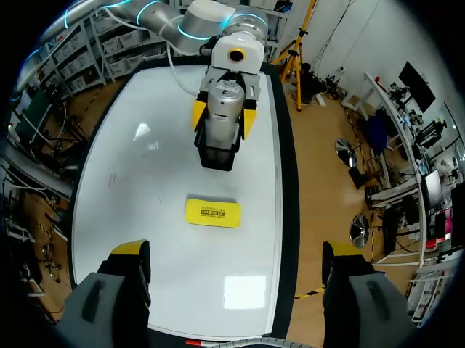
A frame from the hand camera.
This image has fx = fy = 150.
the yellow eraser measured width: 4.6 cm.
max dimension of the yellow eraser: 10.8 cm.
